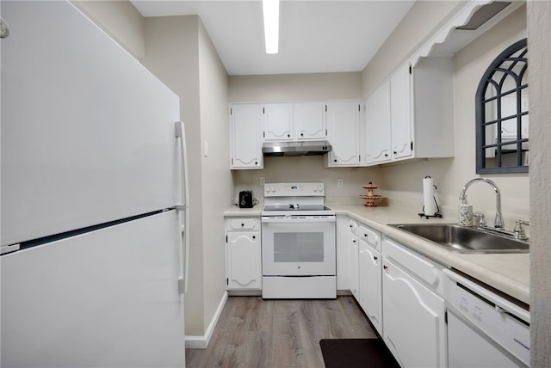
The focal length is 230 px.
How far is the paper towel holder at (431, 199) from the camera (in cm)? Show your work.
Edges: (427, 175), (430, 217)
Actual size ~ 34.9 cm
Size in the image = sqrt((430 - 427)**2 + (217 - 175)**2) = 42 px
Depth = focal length * actual size / size in the image = 230 * 34.9 / 42 = 191.1 cm
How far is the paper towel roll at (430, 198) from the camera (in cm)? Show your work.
Edges: (429, 176), (430, 215)
Actual size ~ 32.6 cm
Size in the image = sqrt((430 - 429)**2 + (215 - 176)**2) = 39 px
Depth = focal length * actual size / size in the image = 230 * 32.6 / 39 = 192.3 cm
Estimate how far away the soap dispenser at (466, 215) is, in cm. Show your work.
Edges: (465, 200), (466, 226)
Actual size ~ 17.0 cm
Size in the image = sqrt((466 - 465)**2 + (226 - 200)**2) = 26 px
Depth = focal length * actual size / size in the image = 230 * 17.0 / 26 = 150.4 cm
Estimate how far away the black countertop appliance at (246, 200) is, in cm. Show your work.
Edges: (245, 190), (245, 208)
Actual size ~ 21.6 cm
Size in the image = 208 - 190 = 18 px
Depth = focal length * actual size / size in the image = 230 * 21.6 / 18 = 276.0 cm
